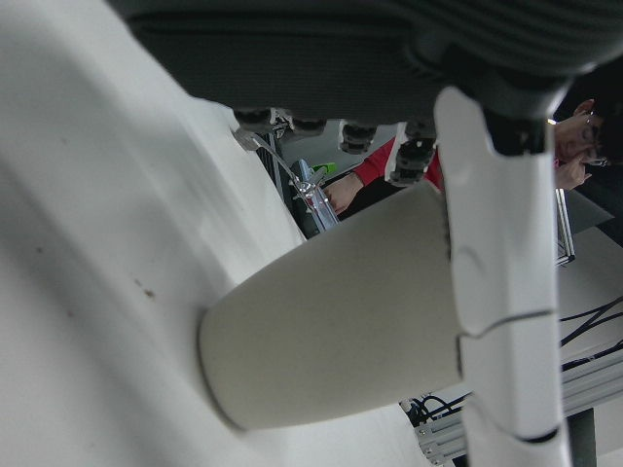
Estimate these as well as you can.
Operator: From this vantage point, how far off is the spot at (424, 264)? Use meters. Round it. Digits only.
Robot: 0.14
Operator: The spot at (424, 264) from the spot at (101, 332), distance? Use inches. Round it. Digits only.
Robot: 4
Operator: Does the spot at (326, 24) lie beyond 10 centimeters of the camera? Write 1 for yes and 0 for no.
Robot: 0
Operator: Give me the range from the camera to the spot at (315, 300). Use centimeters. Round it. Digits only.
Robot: 15
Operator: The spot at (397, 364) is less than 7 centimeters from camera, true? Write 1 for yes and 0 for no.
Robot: 0
